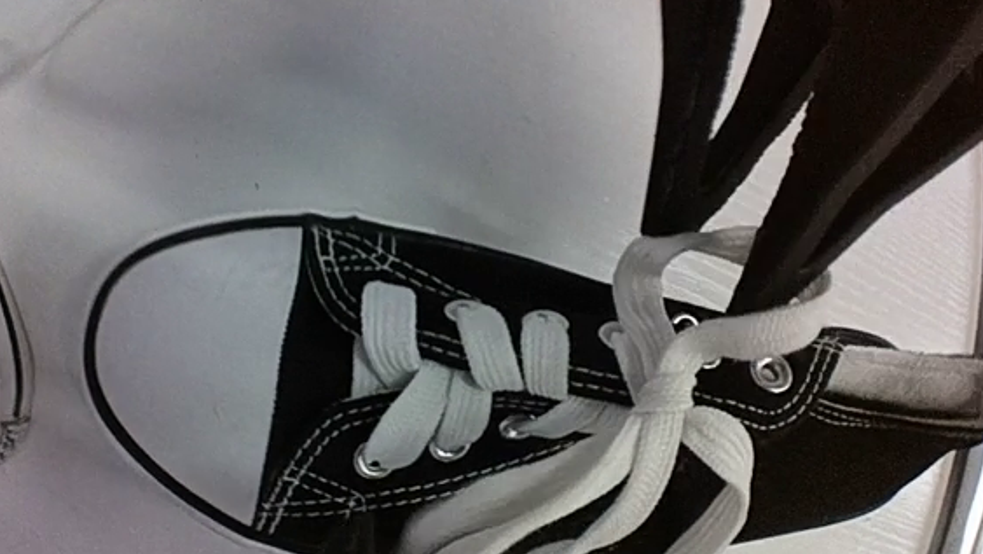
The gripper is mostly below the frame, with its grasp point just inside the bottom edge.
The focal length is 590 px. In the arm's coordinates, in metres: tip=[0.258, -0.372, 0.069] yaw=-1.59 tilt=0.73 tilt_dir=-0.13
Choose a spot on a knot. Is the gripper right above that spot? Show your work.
Knot: pixel (673, 390)
Spot straight below the gripper: (412, 511)
Offset right in the image ≈ 0.045 m
Offset up in the image ≈ 0.024 m
Image right, in the arm's axes = (cos(yaw), sin(yaw)) = (cos(-1.59), sin(-1.59)) = (-0.019, -1.000)
Image up, in the arm's axes = (-sin(yaw), cos(yaw)) = (1.000, -0.019)
Move = offset right * image right + offset up * image up = 0.045 * (-0.019, -1.000) + 0.024 * (1.000, -0.019) = (0.023, -0.045) m
Target = tip + move = (0.258, -0.372) + (0.023, -0.045) = (0.281, -0.417) m
Distance to move = sqrt(0.023^2 + (-0.045)^2) = 0.051 m
Lined up (within 0.02 m)? 0.051 >= 0.02, so no
